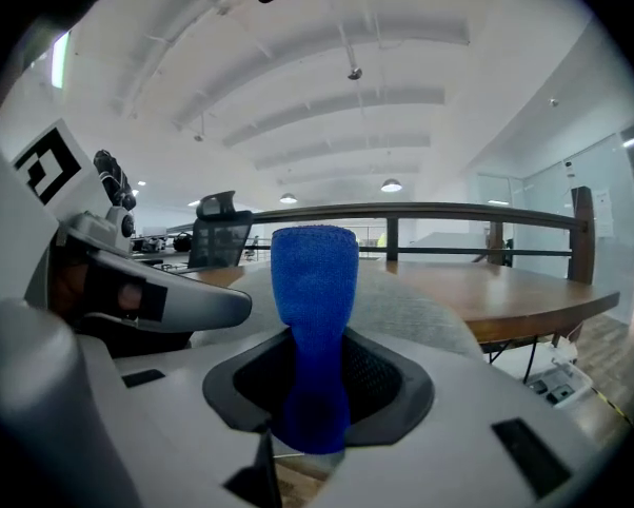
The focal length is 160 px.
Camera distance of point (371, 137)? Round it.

3.3 metres

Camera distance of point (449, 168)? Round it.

2.5 metres

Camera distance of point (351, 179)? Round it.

5.1 metres

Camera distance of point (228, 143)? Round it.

3.4 metres

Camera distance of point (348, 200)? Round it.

6.2 metres

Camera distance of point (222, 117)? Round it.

2.5 metres

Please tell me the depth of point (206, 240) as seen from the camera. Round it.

0.9 metres

